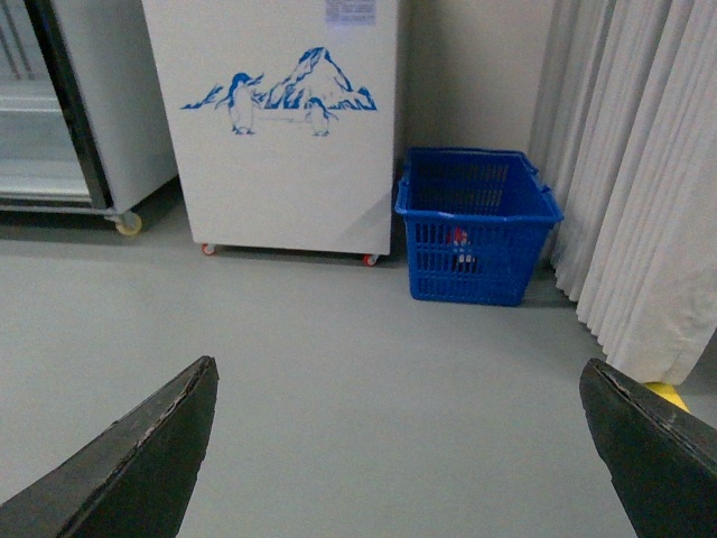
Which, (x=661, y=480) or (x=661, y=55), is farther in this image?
(x=661, y=55)

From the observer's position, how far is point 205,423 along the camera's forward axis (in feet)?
0.305

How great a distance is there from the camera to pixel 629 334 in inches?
29.82

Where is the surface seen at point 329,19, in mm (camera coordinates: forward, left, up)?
(825, 54, 475)

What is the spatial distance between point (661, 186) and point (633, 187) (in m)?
0.083

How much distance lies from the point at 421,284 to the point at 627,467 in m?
0.913

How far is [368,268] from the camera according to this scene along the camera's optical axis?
110.8cm

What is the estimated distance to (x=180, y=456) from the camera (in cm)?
8.4

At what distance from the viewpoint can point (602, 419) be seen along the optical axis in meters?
0.093

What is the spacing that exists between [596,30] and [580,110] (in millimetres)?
152

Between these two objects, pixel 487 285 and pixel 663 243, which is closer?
pixel 663 243

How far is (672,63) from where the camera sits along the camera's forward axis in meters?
0.641

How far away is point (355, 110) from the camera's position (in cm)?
90.0

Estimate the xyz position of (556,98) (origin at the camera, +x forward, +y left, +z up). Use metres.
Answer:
(1.161, -0.517, 0.463)

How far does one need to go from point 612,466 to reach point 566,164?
1.069 meters

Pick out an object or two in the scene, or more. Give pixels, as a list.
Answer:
- blue basket (476, 240)

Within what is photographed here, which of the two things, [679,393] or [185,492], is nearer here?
[185,492]

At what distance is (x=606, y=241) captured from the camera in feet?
2.743
